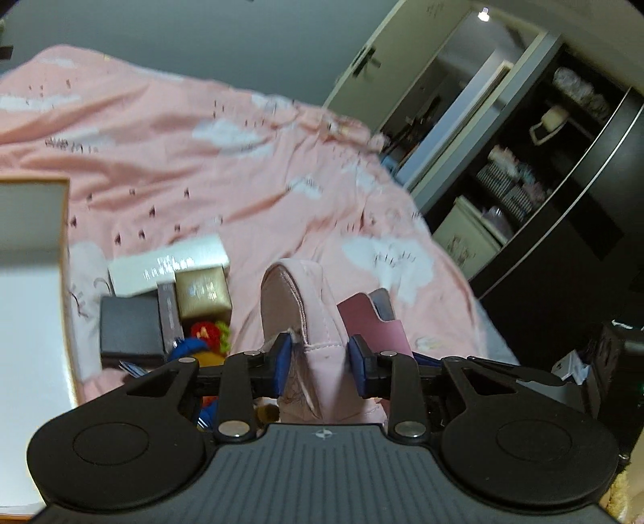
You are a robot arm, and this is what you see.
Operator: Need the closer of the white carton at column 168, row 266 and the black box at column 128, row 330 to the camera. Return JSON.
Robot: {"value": "black box"}
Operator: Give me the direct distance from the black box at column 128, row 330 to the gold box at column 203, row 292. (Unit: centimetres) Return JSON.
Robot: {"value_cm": 9.6}
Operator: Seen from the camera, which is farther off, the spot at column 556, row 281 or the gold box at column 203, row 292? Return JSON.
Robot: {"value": "spot at column 556, row 281"}
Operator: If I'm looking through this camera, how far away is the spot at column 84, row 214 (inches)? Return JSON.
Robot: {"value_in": 12.4}
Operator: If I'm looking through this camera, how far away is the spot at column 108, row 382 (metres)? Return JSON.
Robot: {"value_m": 0.239}
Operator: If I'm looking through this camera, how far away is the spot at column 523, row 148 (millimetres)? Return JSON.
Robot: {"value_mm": 1802}
